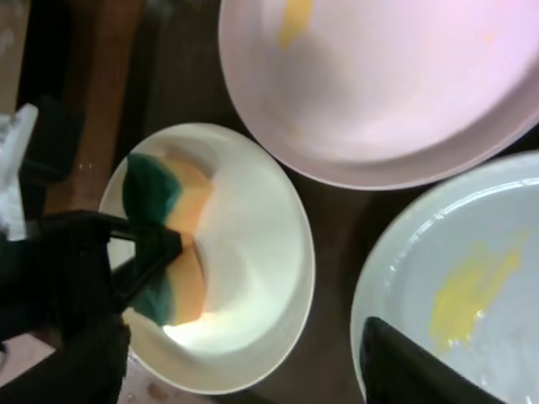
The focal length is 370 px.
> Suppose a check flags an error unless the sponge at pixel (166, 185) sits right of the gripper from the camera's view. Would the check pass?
no
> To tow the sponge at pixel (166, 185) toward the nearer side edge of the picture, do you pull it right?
no
